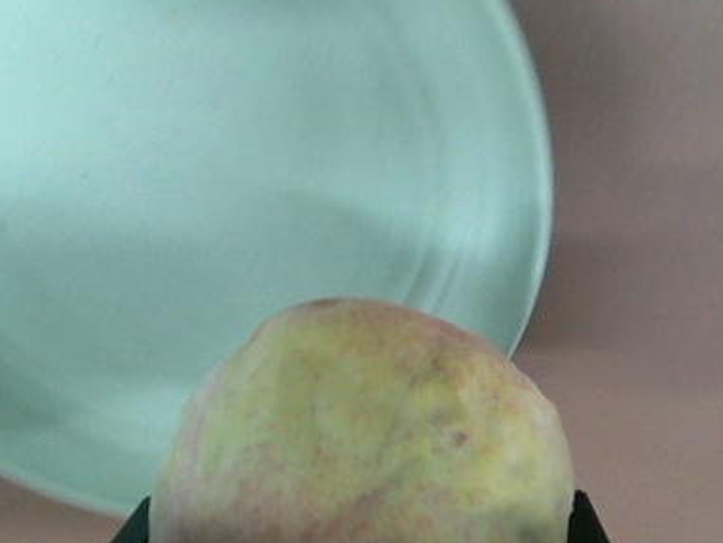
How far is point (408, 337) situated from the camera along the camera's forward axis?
0.12 metres

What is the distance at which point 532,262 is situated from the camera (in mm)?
199

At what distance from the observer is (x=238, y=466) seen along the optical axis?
0.11 metres

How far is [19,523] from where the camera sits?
297 mm

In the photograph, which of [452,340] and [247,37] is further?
[247,37]

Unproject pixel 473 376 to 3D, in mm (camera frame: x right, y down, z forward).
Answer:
(18, 17, 117)

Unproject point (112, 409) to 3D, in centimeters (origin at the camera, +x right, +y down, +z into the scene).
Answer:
(-8.3, 4.6, 25.4)

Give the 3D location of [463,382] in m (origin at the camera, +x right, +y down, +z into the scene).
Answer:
(0.016, 0.017, 0.116)

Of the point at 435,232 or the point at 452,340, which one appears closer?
the point at 452,340

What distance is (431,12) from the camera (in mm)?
183

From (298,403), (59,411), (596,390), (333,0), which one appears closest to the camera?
(298,403)

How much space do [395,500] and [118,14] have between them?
157 mm

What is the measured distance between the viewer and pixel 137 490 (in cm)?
25.3

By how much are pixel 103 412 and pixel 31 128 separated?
96mm

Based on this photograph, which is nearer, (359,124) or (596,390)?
(359,124)

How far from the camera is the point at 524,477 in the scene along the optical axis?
11.3cm

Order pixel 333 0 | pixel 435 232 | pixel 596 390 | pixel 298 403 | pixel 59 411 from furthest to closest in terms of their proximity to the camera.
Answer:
1. pixel 59 411
2. pixel 596 390
3. pixel 435 232
4. pixel 333 0
5. pixel 298 403

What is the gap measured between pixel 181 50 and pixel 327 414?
0.430ft

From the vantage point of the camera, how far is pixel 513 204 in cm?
19.8

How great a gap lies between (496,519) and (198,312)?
150 millimetres

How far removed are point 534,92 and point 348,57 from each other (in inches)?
1.99

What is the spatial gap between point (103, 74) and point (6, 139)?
38 millimetres

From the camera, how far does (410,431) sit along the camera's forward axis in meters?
0.11
